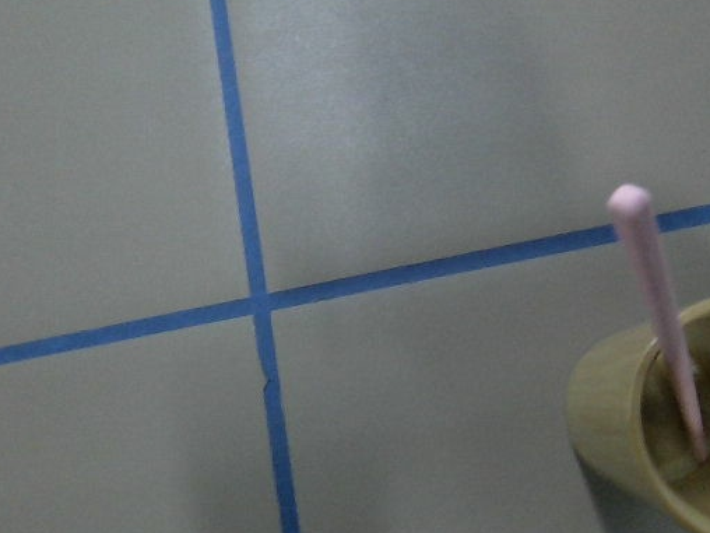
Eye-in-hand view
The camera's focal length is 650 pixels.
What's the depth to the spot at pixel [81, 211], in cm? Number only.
38.9
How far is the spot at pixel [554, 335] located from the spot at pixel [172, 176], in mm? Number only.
235
